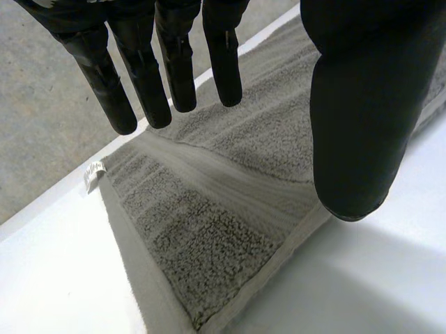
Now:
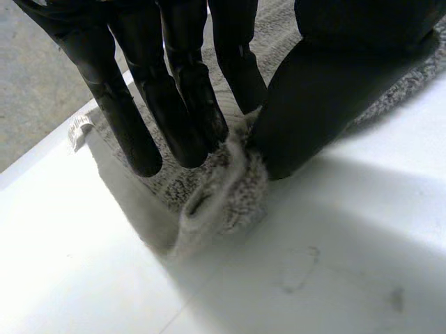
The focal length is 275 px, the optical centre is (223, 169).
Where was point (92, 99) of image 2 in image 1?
[111, 141]
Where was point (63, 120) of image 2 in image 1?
[84, 160]
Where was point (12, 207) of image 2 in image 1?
[30, 241]
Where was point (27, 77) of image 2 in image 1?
[57, 123]
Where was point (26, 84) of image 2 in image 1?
[56, 129]
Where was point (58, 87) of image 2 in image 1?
[83, 131]
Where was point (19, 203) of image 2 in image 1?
[36, 239]
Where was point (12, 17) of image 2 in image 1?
[52, 74]
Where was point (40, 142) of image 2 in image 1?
[62, 179]
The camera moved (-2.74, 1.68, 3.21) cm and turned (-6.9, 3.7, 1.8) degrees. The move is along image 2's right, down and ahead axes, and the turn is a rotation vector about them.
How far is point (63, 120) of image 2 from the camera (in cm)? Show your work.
Same point in image 1: (84, 160)
Lens distortion: small
Corrected for the turn = (84, 160) rotated by (6.9, -3.7, -1.8) degrees = (59, 131)
Parallax in y = 131 - 120 = 11 px
Pixels from centre = 131 - 169 = -38 px
Depth = (focal length * move down - pixels from centre * move ahead) / parallax = (275 * 1.68 - (-38) * 3.21) / 11 = (462 - (-121.98)) / 11 = 583.98 / 11 = 53.1 cm
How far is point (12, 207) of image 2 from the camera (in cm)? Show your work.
Same point in image 1: (30, 241)
Lens distortion: small
Corrected for the turn = (30, 241) rotated by (6.9, -3.7, -1.8) degrees = (10, 216)
Parallax in y = 216 - 207 = 9 px, too small to triangulate
Estimated depth ~ 29.7 cm
